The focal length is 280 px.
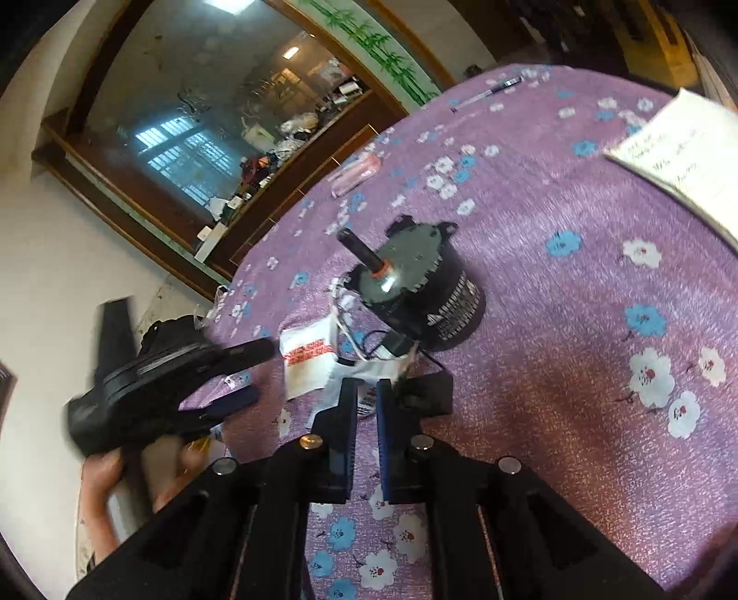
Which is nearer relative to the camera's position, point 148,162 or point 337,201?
point 337,201

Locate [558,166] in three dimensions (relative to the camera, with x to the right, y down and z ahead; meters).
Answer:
(0.152, -0.115, 0.165)

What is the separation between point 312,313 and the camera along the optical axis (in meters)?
0.283

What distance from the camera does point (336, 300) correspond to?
27.2cm

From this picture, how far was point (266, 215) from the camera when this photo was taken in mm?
1174

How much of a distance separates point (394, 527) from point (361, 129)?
3.808 ft

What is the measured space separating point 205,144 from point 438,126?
131.4 cm

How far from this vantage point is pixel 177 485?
0.394 feet

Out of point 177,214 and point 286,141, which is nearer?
point 286,141

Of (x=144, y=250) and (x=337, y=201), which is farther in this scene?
(x=144, y=250)

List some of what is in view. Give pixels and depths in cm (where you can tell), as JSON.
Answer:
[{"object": "pink pack", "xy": [355, 173], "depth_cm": 43.7}, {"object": "black motor", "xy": [415, 286], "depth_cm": 13.1}, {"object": "pen", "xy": [486, 93], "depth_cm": 34.0}, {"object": "notebook", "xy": [682, 156]}]

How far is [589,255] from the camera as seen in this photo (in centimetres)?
11.9

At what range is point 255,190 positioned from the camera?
3.695ft

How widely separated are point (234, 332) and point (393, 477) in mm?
463

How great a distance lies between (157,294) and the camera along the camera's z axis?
4.768 ft

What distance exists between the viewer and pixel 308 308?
29.1 cm

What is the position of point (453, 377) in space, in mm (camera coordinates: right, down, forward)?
(47, 35, 145)

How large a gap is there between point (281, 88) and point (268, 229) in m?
0.677
